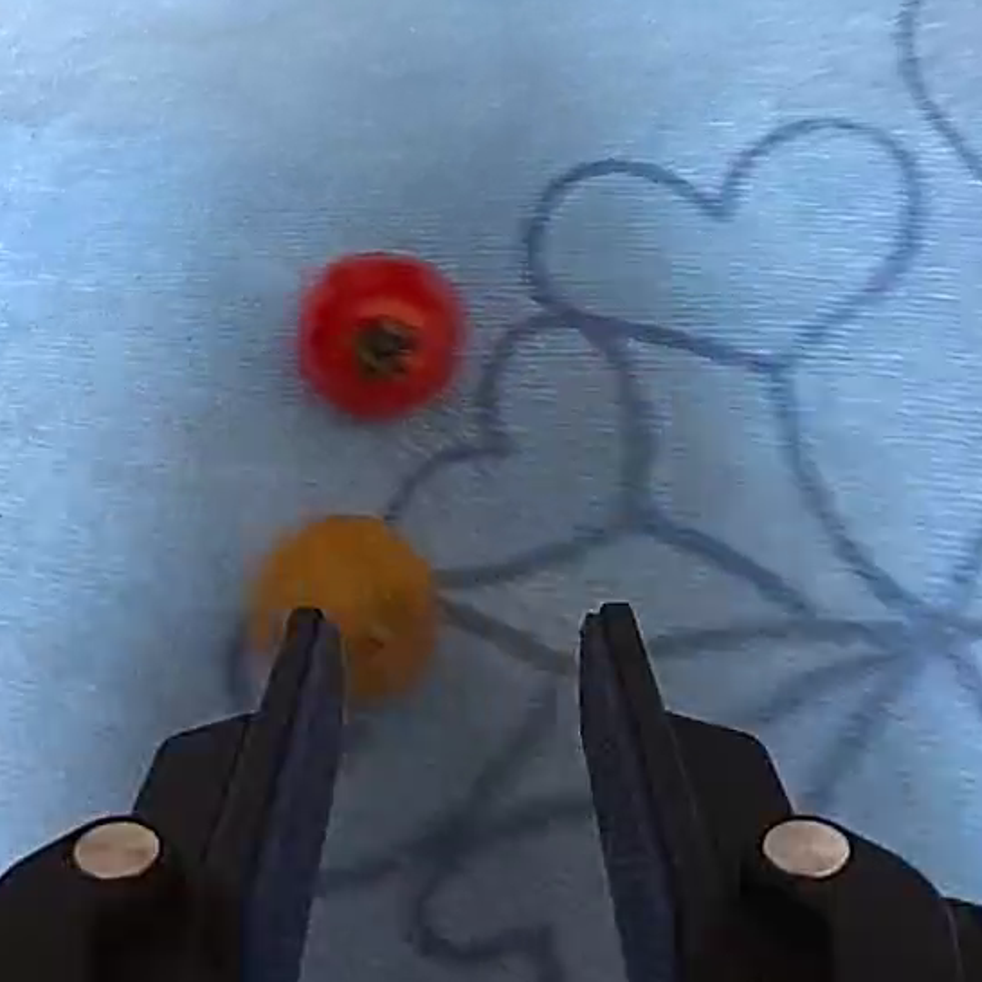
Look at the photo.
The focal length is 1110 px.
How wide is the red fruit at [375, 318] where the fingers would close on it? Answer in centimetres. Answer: around 2.7 cm
